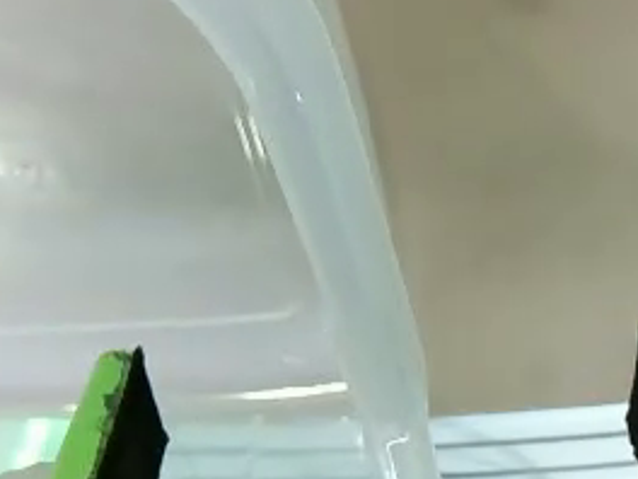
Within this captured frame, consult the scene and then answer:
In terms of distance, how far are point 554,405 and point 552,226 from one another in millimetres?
69

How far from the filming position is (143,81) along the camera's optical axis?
19.8 centimetres

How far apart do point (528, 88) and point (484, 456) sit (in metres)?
0.358

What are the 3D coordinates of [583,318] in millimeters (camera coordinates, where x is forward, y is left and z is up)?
(227, -70, -22)

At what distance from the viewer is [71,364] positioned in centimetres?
27.0

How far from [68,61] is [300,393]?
0.120 meters

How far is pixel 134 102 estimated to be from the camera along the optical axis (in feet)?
0.665

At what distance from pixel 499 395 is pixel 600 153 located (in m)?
0.088

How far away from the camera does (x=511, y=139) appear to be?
7.66 inches

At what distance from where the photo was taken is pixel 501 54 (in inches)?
7.13

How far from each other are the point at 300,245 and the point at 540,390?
0.084 meters

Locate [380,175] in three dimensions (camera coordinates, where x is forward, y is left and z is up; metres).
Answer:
(0.206, -0.014, 0.015)

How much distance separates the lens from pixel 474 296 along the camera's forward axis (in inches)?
8.93

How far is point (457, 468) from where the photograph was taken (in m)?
0.513

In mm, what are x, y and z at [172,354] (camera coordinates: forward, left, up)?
(259, 44, -35)

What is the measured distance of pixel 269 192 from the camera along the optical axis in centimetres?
21.3

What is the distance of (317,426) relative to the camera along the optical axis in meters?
0.269
